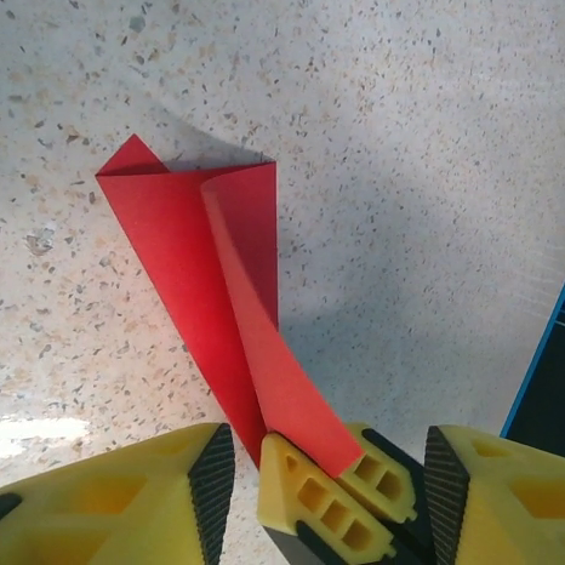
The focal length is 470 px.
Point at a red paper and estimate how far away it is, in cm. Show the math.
Position in the image: (207, 256)
Edges: (186, 172), (345, 468)
Size in the image = √((345 − 186)² + (468 − 172)²) = 336 px
Physical size ≈ 12.7 cm
Distance = focal length × physical size ÷ size in the image = 470 × 12.7 ÷ 336 = 17.8 cm
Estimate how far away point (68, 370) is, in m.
0.160
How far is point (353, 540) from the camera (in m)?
0.184
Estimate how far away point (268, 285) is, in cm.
21.7
